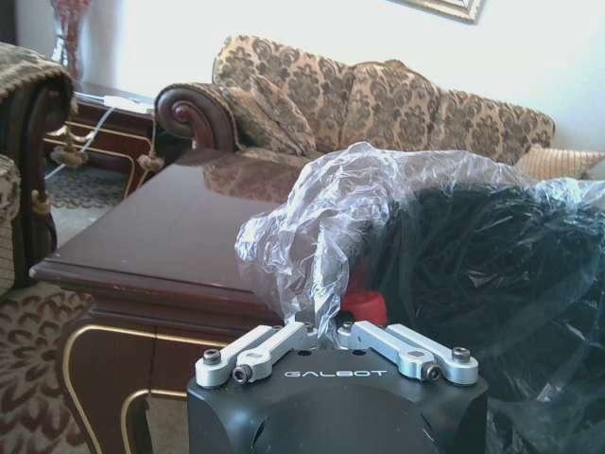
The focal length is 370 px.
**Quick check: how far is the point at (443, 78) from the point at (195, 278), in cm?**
239.5

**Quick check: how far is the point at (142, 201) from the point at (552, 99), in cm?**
276.7

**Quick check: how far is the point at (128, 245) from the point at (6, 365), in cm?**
67.8

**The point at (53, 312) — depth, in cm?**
104.8

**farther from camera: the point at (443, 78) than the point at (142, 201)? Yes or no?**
Yes.

